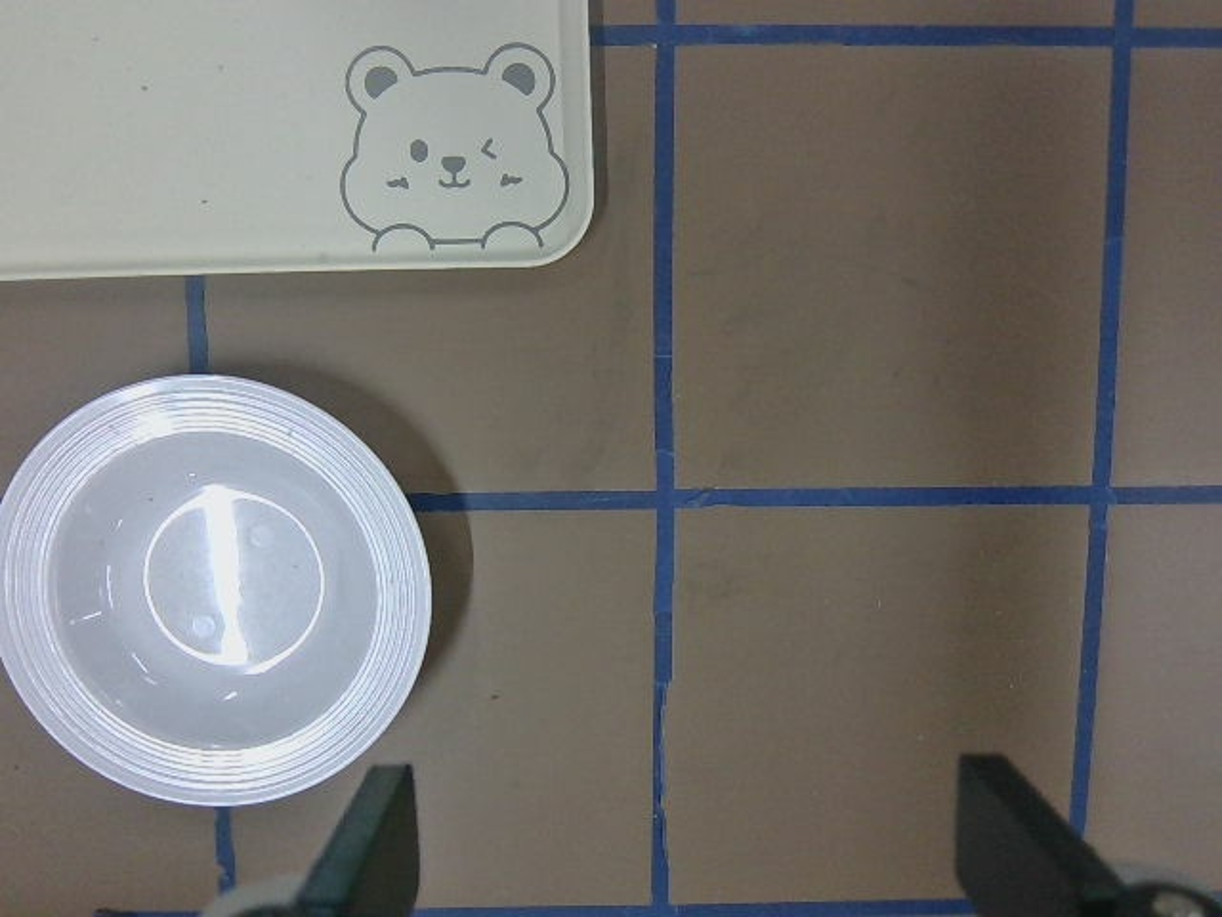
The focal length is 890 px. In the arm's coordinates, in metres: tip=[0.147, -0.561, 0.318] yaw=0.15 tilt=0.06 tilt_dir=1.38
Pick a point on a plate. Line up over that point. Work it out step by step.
Plate: at (214, 600)
Spot straight below the gripper: (627, 534)
Gap right in the image ≈ -0.221 m
Gap up in the image ≈ -0.030 m
Image right, in the arm's axes = (cos(yaw), sin(yaw)) = (cos(0.15), sin(0.15)) = (0.989, 0.149)
Image up, in the arm's axes = (-sin(yaw), cos(yaw)) = (-0.149, 0.989)
Move = gap right * image right + gap up * image up = -0.221 * (0.989, 0.149) + (-0.030) * (-0.149, 0.989) = (-0.214, -0.063) m
New position = tip + move = (0.147, -0.561) + (-0.214, -0.063) = (-0.067, -0.624) m
Distance to move = sqrt((-0.214)^2 + (-0.063)^2) = 0.223 m
Lined up before moving (within 0.02 m)? 0.223 >= 0.02, so no
